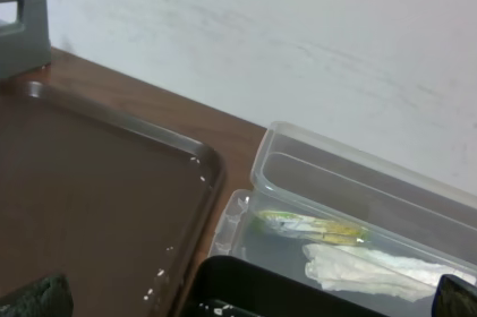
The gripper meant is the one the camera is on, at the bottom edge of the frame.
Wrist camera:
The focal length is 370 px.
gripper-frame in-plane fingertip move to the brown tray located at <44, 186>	18.9 cm to the left and 8.2 cm down
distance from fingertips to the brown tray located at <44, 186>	30.8 cm
